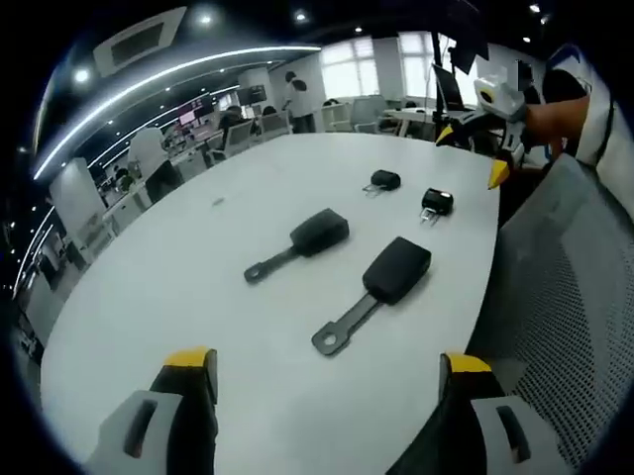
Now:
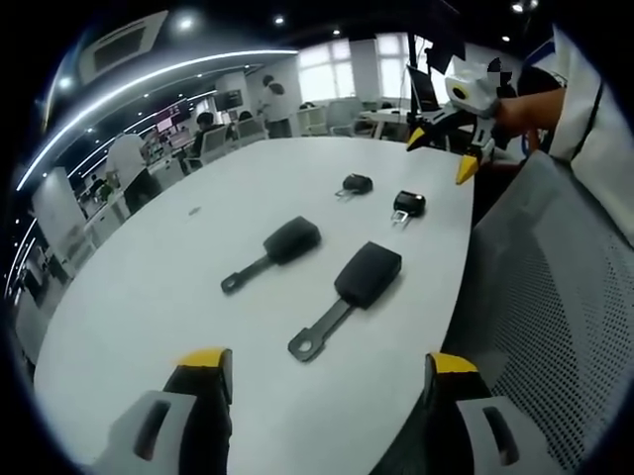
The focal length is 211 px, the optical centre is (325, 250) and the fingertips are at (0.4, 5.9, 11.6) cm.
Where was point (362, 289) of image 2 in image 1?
[391, 284]
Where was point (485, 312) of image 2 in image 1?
[510, 314]
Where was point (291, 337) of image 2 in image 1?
[315, 331]
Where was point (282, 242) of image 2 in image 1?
[309, 234]
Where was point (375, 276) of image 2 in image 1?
[404, 272]
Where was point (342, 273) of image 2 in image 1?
[370, 267]
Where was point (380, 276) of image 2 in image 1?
[409, 272]
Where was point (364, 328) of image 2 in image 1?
[390, 324]
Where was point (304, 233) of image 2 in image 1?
[332, 225]
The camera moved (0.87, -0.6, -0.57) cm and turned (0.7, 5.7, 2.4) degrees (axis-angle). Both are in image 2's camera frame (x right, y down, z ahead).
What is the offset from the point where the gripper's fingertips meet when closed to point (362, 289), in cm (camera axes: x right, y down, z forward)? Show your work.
Same point in image 1: (391, 284)
Lens distortion: small
Without the rotation = (391, 284) rotated by (-0.7, -5.7, -2.4) degrees = (370, 283)
Disparity in x = 370 - 362 = 8 px, too small to triangulate
Estimated depth: about 21.6 cm
Right of the camera: about 4.0 cm
Down from the camera: about 4.1 cm
Offset = (right, down, depth) - fingertips = (4.0, 4.1, 21.6) - (0.4, 5.9, 11.6) = (3.6, -1.8, 10.0) cm
Would the fingertips close on that exact spot? no
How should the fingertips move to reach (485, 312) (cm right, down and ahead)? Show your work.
Same point in image 1: (510, 314)
Lens distortion: too large to triangulate
Estimated depth: about 19.1 cm
Right of the camera: about 19.3 cm
Down from the camera: about 7.4 cm
Offset = (right, down, depth) - fingertips = (19.3, 7.4, 19.1) - (0.4, 5.9, 11.6) = (18.9, 1.5, 7.5) cm
Would the fingertips close on that exact spot? no
